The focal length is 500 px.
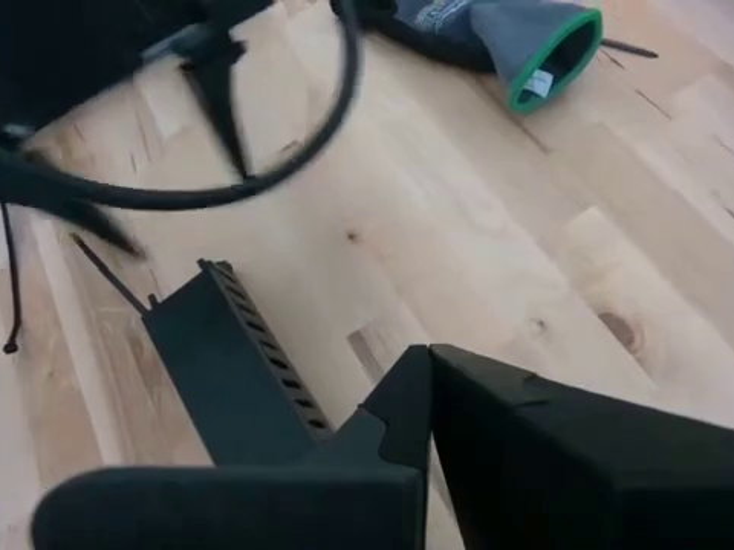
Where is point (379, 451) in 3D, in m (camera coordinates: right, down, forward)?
(0.002, 0.022, 0.062)

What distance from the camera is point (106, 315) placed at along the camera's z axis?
0.366 m

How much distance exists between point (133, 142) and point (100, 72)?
0.905 ft

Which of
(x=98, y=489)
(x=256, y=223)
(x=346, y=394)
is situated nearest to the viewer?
(x=98, y=489)

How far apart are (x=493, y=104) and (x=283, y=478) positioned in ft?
1.168

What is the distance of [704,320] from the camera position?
26.8cm

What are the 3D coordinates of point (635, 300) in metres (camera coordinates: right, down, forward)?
(0.155, 0.015, 0.281)

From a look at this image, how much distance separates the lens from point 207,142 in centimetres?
40.1

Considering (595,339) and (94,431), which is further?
(94,431)

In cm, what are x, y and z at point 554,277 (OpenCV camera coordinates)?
(11.4, 0.1, 29.7)

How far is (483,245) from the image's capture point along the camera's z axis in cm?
31.5

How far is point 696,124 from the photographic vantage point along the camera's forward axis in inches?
12.15

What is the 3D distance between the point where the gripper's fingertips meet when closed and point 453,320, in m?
0.198

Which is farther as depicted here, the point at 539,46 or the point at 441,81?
the point at 441,81

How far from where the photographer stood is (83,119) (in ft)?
1.459

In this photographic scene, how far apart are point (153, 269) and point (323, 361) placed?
154mm

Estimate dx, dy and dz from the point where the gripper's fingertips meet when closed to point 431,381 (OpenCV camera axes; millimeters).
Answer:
(-2, 0, -22)

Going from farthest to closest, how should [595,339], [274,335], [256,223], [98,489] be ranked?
[256,223]
[274,335]
[595,339]
[98,489]

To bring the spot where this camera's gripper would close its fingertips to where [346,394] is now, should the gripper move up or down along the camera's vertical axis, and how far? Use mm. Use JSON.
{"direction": "down", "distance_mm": 55}

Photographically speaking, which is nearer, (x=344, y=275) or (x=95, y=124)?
(x=344, y=275)

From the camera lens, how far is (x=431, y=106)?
36.2 cm

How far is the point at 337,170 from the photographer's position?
1.188ft

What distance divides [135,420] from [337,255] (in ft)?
0.570

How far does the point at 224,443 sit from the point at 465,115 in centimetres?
26.7

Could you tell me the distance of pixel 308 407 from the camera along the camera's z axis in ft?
0.940

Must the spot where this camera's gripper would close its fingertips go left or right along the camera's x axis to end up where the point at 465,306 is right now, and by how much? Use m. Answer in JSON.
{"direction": "right", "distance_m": 0.047}

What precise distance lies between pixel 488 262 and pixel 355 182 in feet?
0.367
